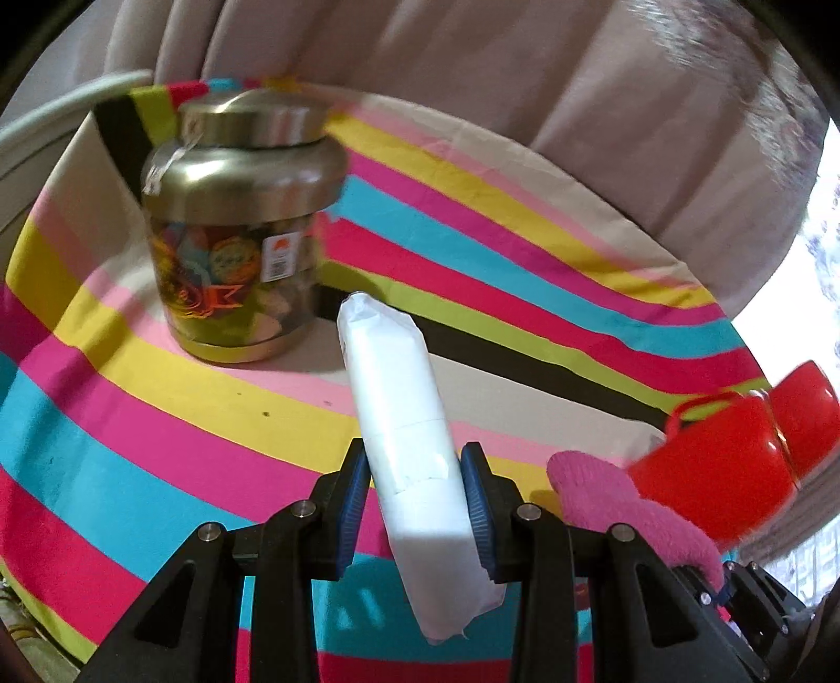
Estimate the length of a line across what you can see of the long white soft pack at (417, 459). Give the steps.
Real size ~ 3.0 cm
Edge pixels: (372, 475), (454, 448)
Size in the image = sqrt((454 - 372)**2 + (475 - 448)**2) = 86 px
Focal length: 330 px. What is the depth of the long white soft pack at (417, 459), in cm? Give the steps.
Depth = focal length * real size / size in the image = 330 * 3.0 / 86 = 11.5 cm
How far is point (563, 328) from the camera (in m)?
0.432
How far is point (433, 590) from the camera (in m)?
0.091
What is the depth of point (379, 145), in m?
0.378
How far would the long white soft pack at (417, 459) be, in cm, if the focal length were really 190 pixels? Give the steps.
Depth = focal length * real size / size in the image = 190 * 3.0 / 86 = 6.6 cm
